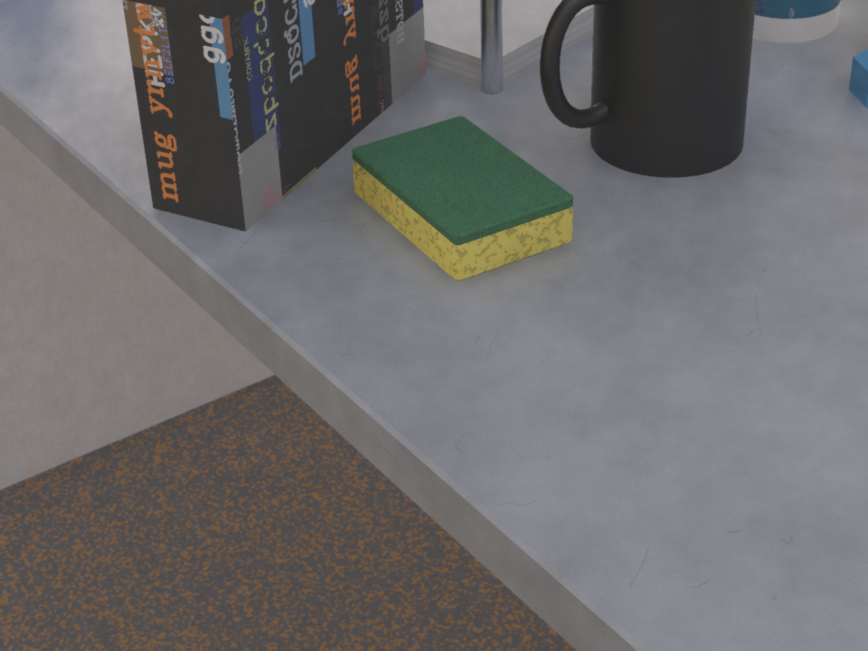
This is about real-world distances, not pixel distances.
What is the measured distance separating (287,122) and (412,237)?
91 mm

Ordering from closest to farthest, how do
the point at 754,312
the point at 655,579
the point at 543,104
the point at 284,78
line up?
the point at 655,579
the point at 754,312
the point at 284,78
the point at 543,104

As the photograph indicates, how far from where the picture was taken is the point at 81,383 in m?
1.779

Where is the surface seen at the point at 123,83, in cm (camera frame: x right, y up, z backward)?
(-18.0, 14.0, -93.6)

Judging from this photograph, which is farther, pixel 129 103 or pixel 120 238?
pixel 120 238

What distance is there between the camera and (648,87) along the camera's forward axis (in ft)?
2.625

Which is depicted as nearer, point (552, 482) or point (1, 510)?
point (552, 482)

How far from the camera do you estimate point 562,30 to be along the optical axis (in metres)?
0.785

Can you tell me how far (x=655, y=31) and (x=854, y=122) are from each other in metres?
0.151

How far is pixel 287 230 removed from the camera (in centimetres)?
79.4

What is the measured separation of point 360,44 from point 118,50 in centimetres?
19.5

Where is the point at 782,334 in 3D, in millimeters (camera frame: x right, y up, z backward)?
(152, -4, -708)

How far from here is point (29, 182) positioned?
162.7cm

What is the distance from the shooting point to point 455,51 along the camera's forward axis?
920 mm

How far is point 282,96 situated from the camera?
2.603 ft

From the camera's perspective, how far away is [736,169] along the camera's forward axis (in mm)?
830

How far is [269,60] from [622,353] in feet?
0.737
